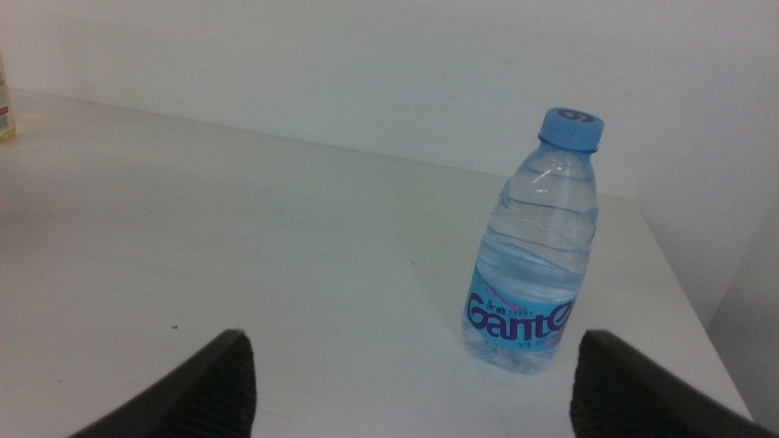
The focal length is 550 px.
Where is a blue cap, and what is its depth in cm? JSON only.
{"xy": [572, 128], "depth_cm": 28.9}
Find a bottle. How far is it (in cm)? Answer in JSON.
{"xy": [537, 239], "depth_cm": 31.4}
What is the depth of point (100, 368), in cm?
31.4
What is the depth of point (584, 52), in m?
0.574
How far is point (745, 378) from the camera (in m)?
0.617
